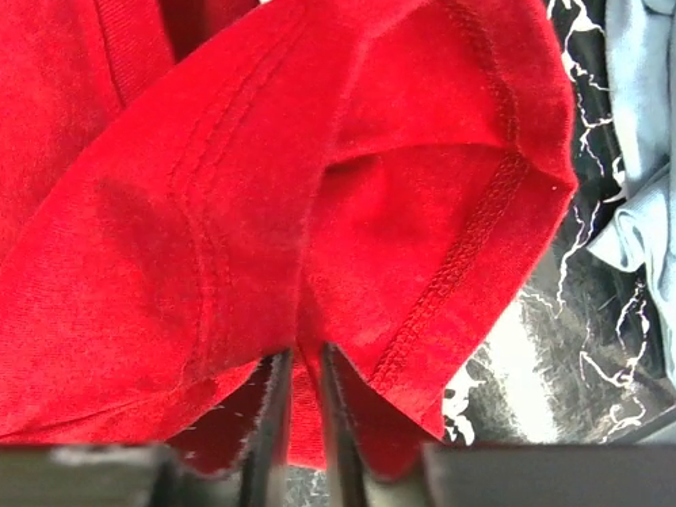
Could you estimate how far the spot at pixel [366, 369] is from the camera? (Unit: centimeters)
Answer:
about 16.0 cm
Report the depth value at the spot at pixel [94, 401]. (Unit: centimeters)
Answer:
about 11.7 cm
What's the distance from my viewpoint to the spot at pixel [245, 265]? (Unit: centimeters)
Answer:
about 11.6 cm
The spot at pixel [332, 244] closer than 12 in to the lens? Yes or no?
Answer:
yes
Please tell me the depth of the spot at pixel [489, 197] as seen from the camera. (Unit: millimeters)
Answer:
about 163 mm
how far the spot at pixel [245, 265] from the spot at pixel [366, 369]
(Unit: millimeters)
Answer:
about 61 mm
